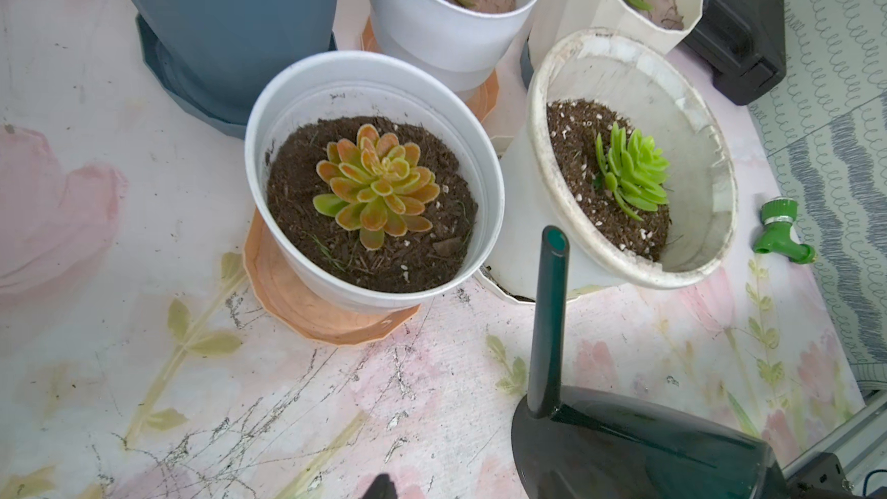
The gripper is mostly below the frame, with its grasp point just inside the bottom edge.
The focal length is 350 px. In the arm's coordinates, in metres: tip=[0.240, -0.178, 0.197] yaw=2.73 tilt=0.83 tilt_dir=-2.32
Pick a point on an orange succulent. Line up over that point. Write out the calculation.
Orange succulent: at (383, 188)
Where the gripper would land: (384, 441)
Error right in the image ≈ -0.024 m
Error up in the image ≈ 0.120 m
Image right, in the arm's axes = (cos(yaw), sin(yaw)) = (cos(2.73), sin(2.73)) = (-0.916, 0.400)
Image up, in the arm's axes = (-sin(yaw), cos(yaw)) = (-0.400, -0.916)
Move = error right × image right + error up × image up = -0.024 × (-0.916, 0.400) + 0.120 × (-0.400, -0.916) = (-0.026, -0.120) m
New position = tip + move = (0.240, -0.178) + (-0.026, -0.120) = (0.214, -0.298) m
Length of the move = √((-0.026)² + (-0.120)²) = 0.123 m
Lined up before moving (within 0.02 m)? 0.123 ≥ 0.02, so no
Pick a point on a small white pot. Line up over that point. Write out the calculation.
Small white pot: at (339, 83)
Where the gripper would land: (384, 441)
Error right in the image ≈ -0.051 m
Error up in the image ≈ 0.181 m
Image right, in the arm's axes = (cos(yaw), sin(yaw)) = (cos(2.73), sin(2.73)) = (-0.916, 0.400)
Image up, in the arm's axes = (-sin(yaw), cos(yaw)) = (-0.400, -0.916)
Move = error right × image right + error up × image up = -0.051 × (-0.916, 0.400) + 0.181 × (-0.400, -0.916) = (-0.026, -0.186) m
New position = tip + move = (0.240, -0.178) + (-0.026, -0.186) = (0.214, -0.364) m
Length of the move = √((-0.026)² + (-0.186)²) = 0.188 m
Lined up before moving (within 0.02 m)? 0.188 ≥ 0.02, so no
